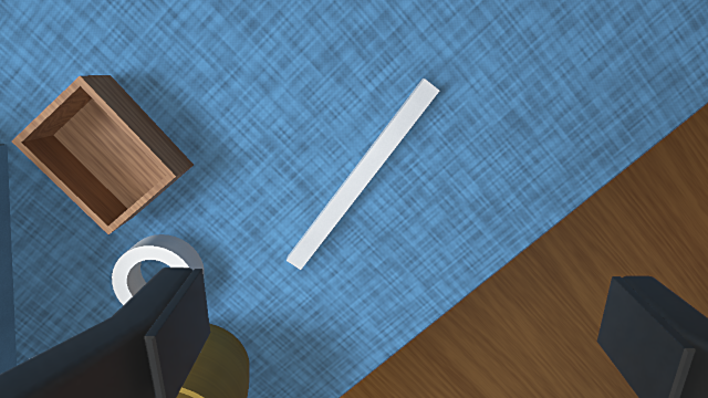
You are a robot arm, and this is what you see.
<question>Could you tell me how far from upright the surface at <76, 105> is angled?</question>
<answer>1 degree.</answer>
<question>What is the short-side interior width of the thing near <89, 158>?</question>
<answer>5 cm.</answer>
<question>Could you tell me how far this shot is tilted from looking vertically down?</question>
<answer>16 degrees.</answer>
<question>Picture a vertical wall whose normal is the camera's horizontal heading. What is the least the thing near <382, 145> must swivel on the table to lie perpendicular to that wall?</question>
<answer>40 degrees.</answer>
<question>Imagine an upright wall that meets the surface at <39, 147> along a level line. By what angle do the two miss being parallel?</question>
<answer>0 degrees.</answer>
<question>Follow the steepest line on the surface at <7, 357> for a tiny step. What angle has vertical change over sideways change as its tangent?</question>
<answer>90 degrees.</answer>
